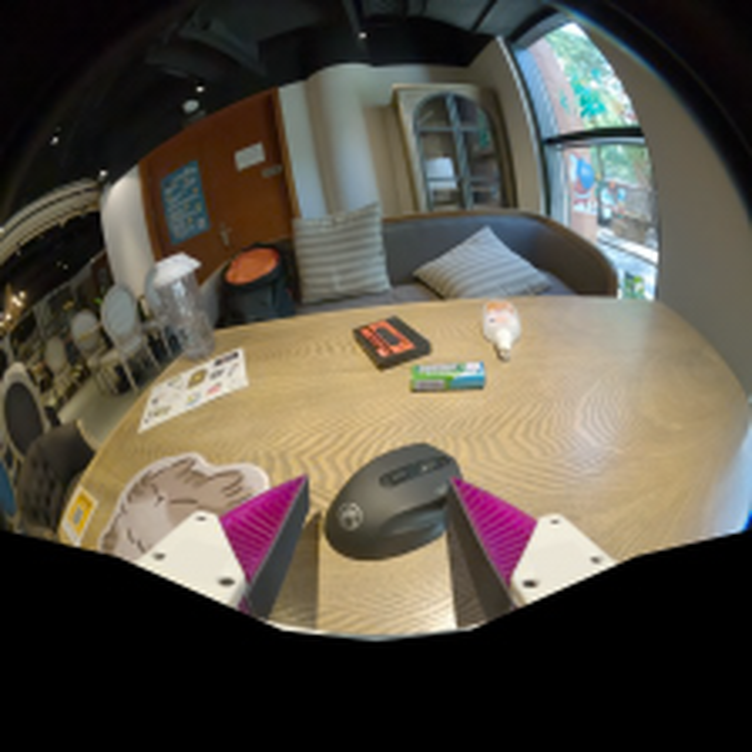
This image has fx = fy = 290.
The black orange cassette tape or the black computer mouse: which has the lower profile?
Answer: The black orange cassette tape.
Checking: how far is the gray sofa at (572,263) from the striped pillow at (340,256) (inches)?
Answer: Approx. 41.6 inches.
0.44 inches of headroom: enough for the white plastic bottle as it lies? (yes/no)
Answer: No.
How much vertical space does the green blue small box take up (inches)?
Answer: Approx. 0.8 inches.
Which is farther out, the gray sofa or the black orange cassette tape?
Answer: The gray sofa.
